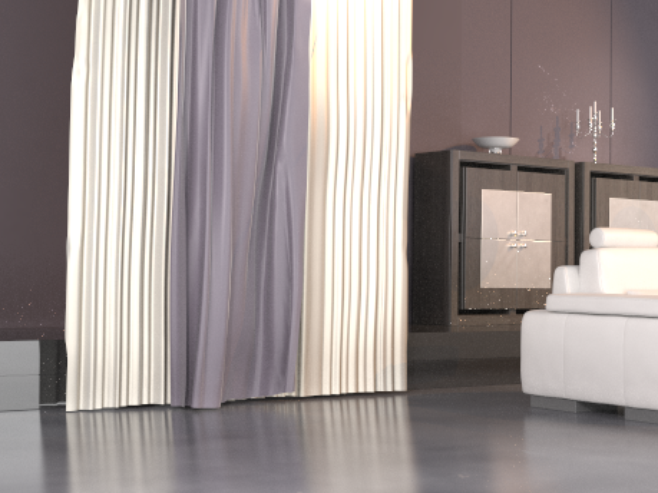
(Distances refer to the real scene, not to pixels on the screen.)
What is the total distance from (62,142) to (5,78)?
1.48ft

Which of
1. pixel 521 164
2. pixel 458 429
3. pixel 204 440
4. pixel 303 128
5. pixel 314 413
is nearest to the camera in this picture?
pixel 204 440

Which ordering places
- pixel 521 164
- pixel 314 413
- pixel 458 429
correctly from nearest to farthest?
pixel 458 429
pixel 314 413
pixel 521 164

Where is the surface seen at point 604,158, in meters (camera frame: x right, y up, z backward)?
(1.98, 0.64, -9.15)

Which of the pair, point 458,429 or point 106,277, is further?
point 106,277

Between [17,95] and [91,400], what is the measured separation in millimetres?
1874

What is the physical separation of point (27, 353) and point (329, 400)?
1.47 metres

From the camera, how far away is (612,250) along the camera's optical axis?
6.07 metres

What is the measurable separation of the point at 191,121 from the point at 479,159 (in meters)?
2.70

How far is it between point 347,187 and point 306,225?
1.13ft

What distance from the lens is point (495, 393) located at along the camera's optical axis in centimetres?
665

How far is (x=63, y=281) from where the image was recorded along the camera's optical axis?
6.68m

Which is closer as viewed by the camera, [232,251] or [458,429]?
[458,429]

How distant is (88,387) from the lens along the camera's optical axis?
5494 mm

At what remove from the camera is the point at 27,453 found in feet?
13.9

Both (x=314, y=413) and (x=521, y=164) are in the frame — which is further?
(x=521, y=164)

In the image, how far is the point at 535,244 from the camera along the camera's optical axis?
8.15 metres

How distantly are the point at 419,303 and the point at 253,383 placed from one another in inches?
87.9

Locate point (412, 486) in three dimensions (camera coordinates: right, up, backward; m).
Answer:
(0.24, -0.70, -3.73)

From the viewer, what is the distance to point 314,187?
20.4 ft

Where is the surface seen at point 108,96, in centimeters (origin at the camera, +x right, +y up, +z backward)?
(-97, 66, -556)

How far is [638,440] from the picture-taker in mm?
4861

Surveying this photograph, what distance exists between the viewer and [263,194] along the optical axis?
19.7 feet
